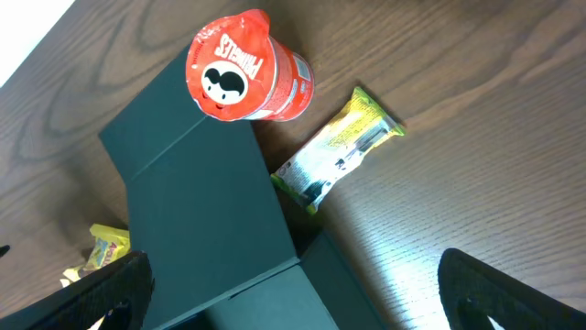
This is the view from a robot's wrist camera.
Should the arm shift up or down, in the image from its camera, to be aimed at the lid at (231, 69)?
A. down B. up
Answer: B
how far in front of the tool tip is the yellow-green snack packet at (361, 127), along the approach
A. 23.8 centimetres B. 33.3 centimetres C. 17.0 centimetres
Answer: C
If I wanted my jaws lined up with the yellow-green snack packet at (361, 127), how far would I slide sideways?
A. 5.9 centimetres to the left B. 5.9 centimetres to the right
Answer: B
